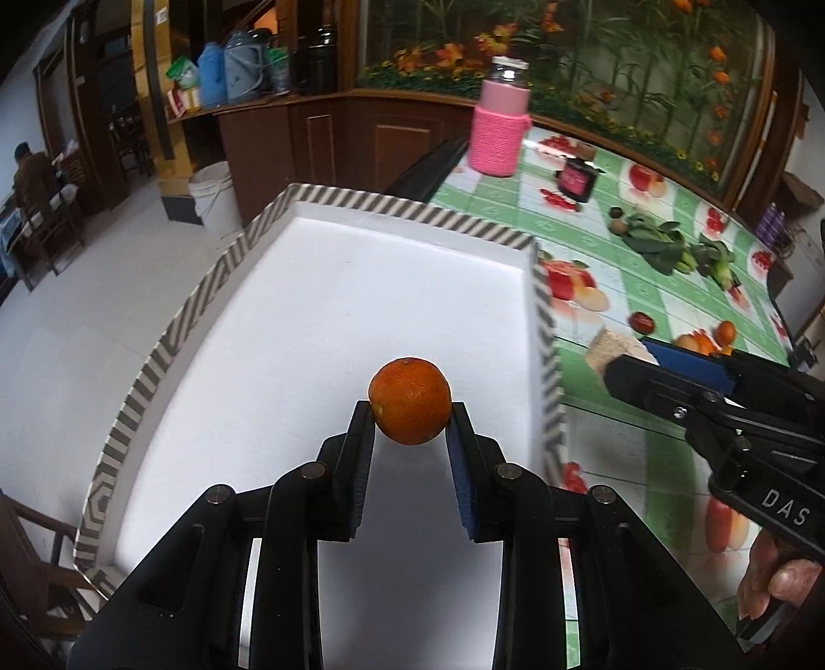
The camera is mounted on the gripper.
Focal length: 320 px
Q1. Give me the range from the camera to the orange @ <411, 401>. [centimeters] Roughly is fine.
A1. Around 10 centimeters.

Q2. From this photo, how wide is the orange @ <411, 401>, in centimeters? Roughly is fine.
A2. 3 centimeters or so.

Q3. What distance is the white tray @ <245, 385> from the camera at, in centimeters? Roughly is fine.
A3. Its depth is about 17 centimeters.

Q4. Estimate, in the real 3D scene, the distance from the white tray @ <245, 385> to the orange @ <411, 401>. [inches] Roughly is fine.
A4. It comes to 5 inches.

